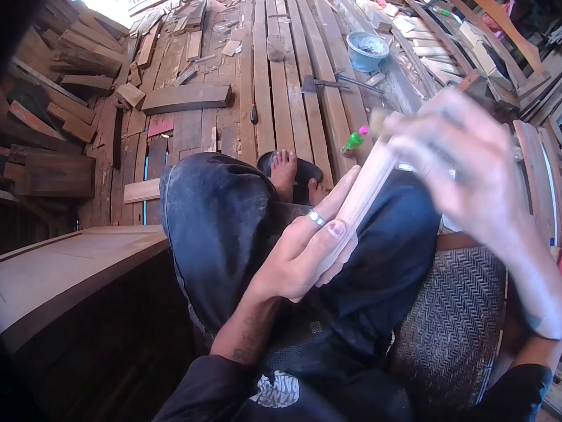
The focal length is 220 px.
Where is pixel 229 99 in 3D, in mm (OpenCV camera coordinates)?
(-309, -630, 1101)

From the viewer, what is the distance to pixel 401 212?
294 mm

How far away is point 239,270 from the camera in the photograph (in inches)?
11.72

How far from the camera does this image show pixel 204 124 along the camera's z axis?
1092 millimetres

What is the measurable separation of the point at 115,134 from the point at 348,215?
5.059ft

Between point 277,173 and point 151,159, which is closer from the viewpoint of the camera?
point 277,173

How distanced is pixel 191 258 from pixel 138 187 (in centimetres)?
102.8

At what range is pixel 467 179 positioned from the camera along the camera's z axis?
0.102m

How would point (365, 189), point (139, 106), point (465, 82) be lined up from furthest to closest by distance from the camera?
point (139, 106) > point (465, 82) > point (365, 189)

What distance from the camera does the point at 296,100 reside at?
3.197 feet

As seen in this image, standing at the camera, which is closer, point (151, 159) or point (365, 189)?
point (365, 189)

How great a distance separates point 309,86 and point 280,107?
7.71 inches

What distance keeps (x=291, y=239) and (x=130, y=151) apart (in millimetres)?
1347

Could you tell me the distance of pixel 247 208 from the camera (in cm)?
29.3

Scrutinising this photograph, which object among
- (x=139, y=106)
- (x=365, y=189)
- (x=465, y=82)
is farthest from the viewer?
(x=139, y=106)

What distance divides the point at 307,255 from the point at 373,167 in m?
0.100

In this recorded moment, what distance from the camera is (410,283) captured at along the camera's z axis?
0.291 m

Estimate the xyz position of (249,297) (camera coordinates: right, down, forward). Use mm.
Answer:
(-42, 109, 257)

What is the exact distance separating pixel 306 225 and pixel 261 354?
10.26 inches

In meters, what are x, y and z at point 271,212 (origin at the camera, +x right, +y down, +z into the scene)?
(-0.014, 0.002, 0.301)

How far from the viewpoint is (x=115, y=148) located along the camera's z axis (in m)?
1.044

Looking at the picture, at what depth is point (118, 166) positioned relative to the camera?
105.4 centimetres

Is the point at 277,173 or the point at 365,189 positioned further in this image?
the point at 277,173
